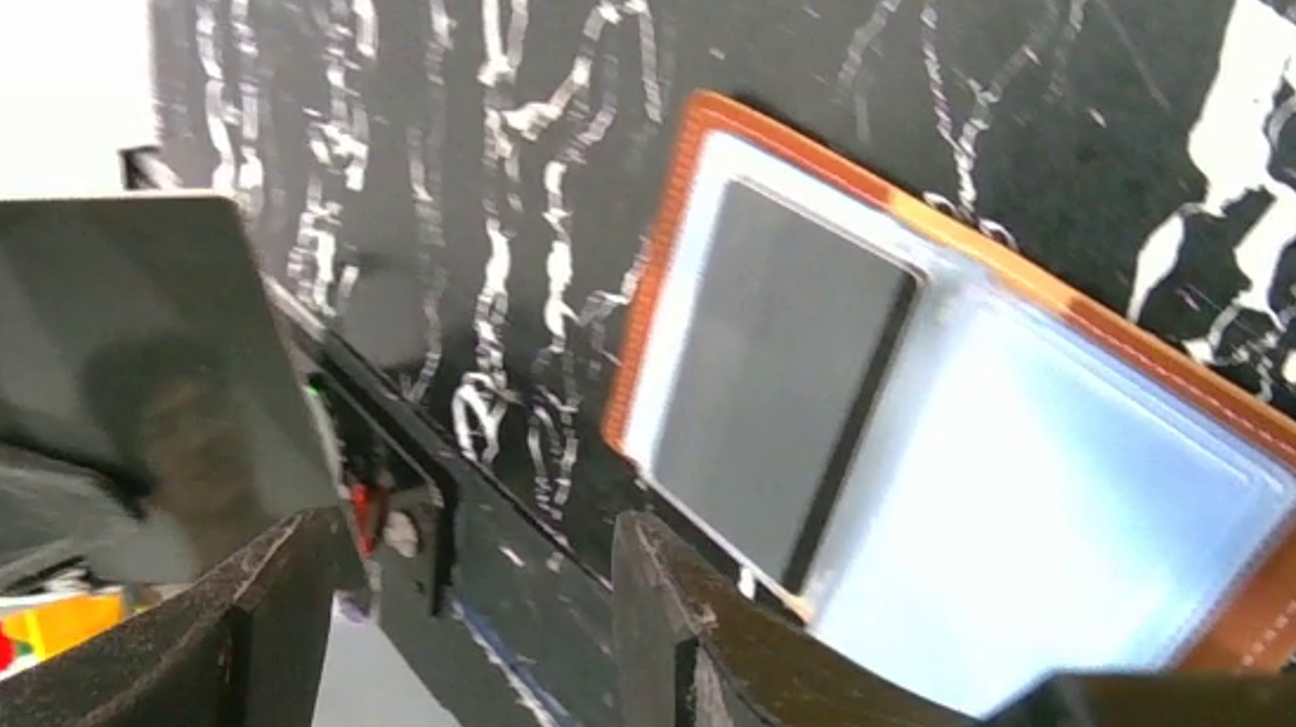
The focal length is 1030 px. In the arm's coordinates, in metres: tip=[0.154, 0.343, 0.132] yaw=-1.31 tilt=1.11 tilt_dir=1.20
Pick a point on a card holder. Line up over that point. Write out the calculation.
Card holder: pixel (1035, 506)
Where the gripper would land: (915, 413)
Error right in the picture ≈ 0.028 m
Error up in the picture ≈ -0.009 m
Picture right, in the arm's axes = (cos(yaw), sin(yaw)) = (cos(-1.31), sin(-1.31)) = (0.258, -0.966)
Picture up, in the arm's axes = (-sin(yaw), cos(yaw)) = (0.966, 0.258)
Move = error right × picture right + error up × picture up = 0.028 × (0.258, -0.966) + (-0.009) × (0.966, 0.258) = (-0.001, -0.029) m
Target = tip + move = (0.154, 0.343) + (-0.001, -0.029) = (0.153, 0.314) m
Length of the move = √((-0.001)² + (-0.029)²) = 0.029 m
Lined up before the move (within 0.02 m)? 0.029 ≥ 0.02, so no
